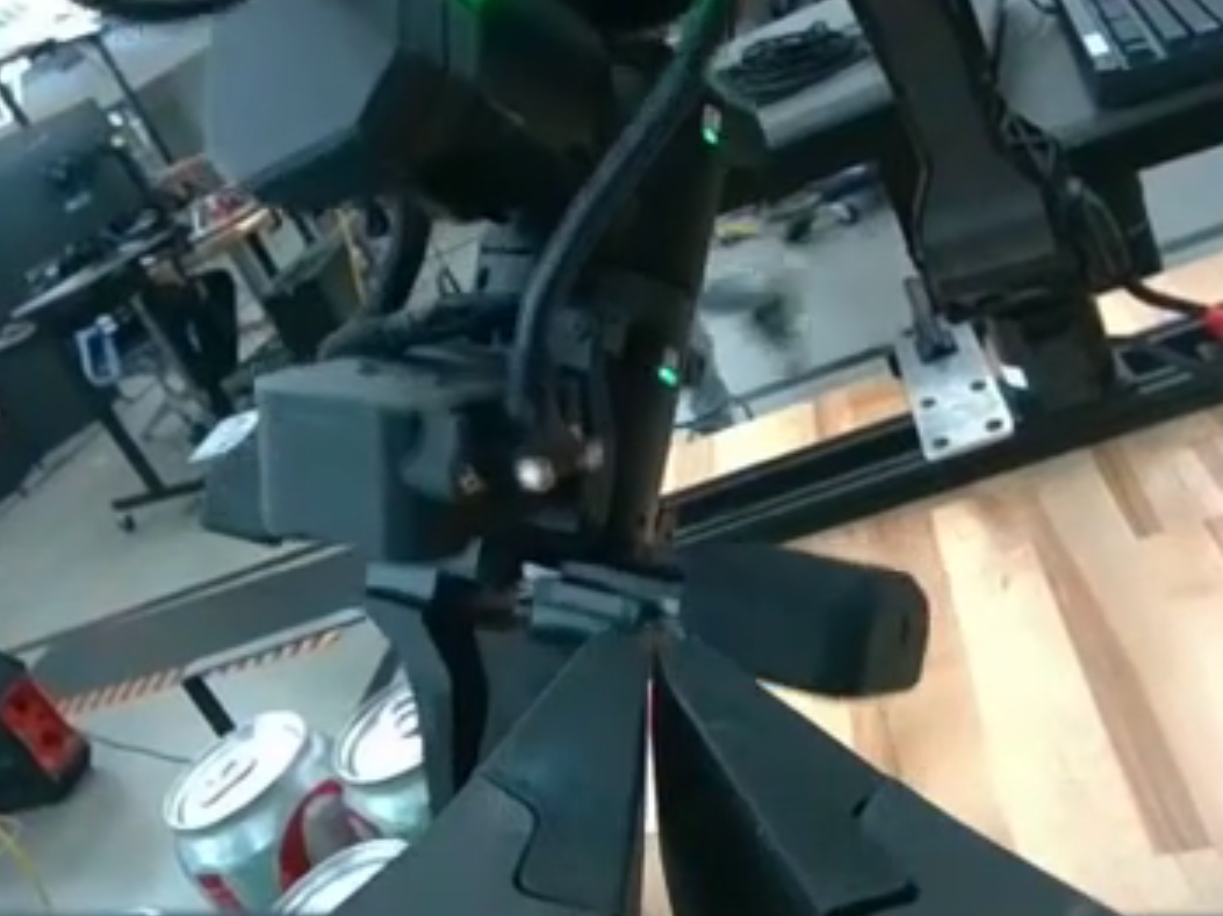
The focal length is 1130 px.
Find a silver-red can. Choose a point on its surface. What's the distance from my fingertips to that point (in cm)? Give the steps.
Where the fingertips would meet: pixel (647, 681), depth ≈ 11.0 cm
Silver-red can: pixel (259, 820), depth ≈ 35.8 cm
Ahead = object depth − fingertip depth = 35.8 − 11.0 = 24.8 cm
Right of the fingertips ≈ -10.0 cm
Down from the fingertips ≈ 8.8 cm
Straight-line distance = √(ahead² + right² + down²) = √(24.8² + (-10.0)² + 8.8²) = 28.2 cm
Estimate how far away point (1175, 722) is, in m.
0.43
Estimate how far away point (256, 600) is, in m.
3.27
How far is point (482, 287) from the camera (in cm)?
26.4
